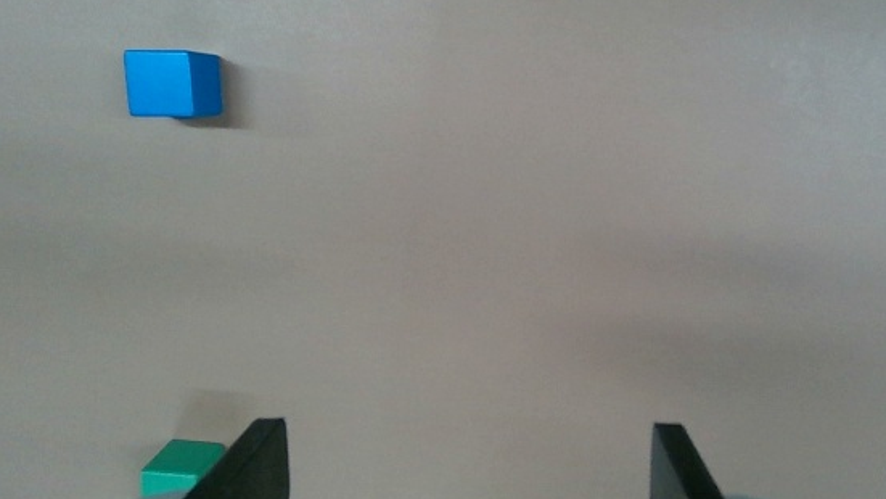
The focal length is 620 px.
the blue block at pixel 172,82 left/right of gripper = Left
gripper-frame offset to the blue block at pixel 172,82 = 24.3 cm to the left, 12.0 cm up, 31.5 cm forward
